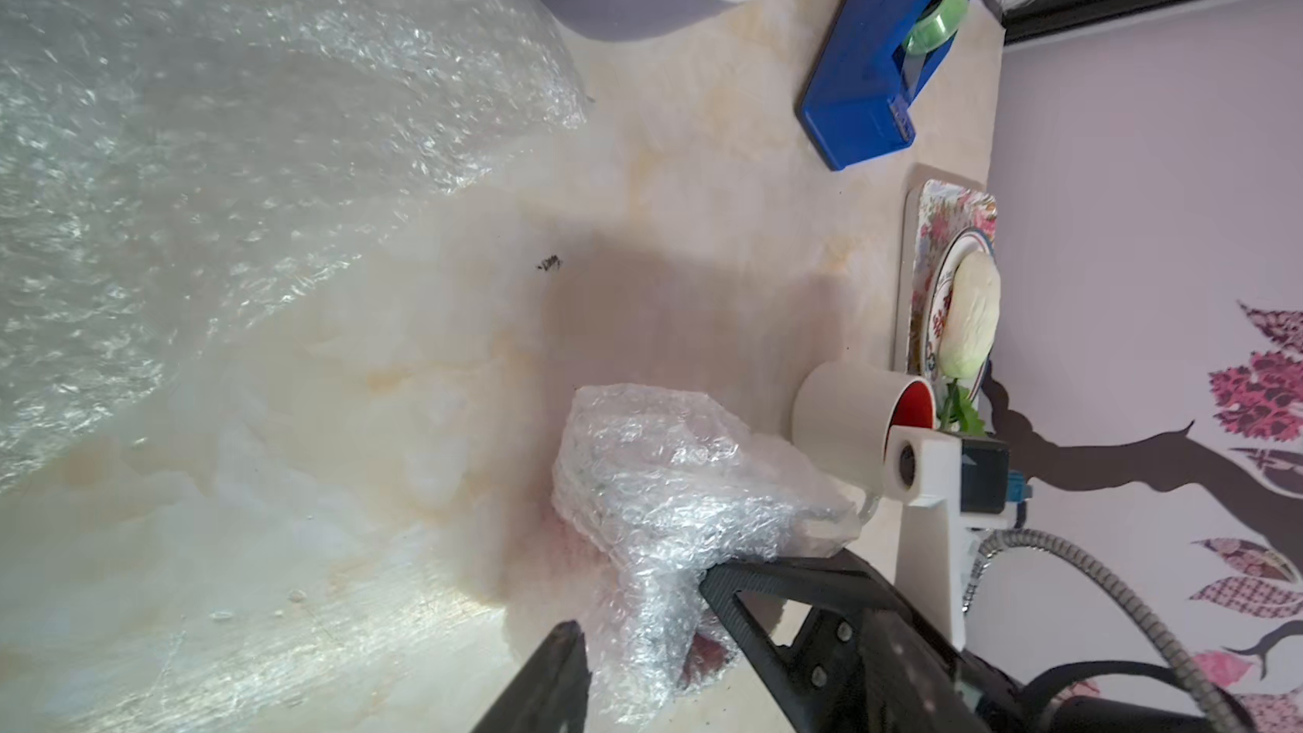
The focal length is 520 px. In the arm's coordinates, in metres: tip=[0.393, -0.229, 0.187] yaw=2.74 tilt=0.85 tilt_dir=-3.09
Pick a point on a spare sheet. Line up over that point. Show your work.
Spare sheet: pixel (211, 155)
Going straight down, the gripper lands at: (419, 453)
Gap right in the image ≈ -0.053 m
Gap up in the image ≈ 0.101 m
Image right, in the arm's axes = (cos(yaw), sin(yaw)) = (cos(2.74), sin(2.74)) = (-0.920, 0.391)
Image up, in the arm's axes = (-sin(yaw), cos(yaw)) = (-0.391, -0.920)
Move = gap right × image right + gap up × image up = -0.053 × (-0.920, 0.391) + 0.101 × (-0.391, -0.920) = (0.009, -0.114) m
New position = tip + move = (0.393, -0.229) + (0.009, -0.114) = (0.402, -0.343) m
Distance to move = √(0.009² + (-0.114)²) = 0.114 m
Lined up already (within 0.02 m)? 0.114 ≥ 0.02, so no
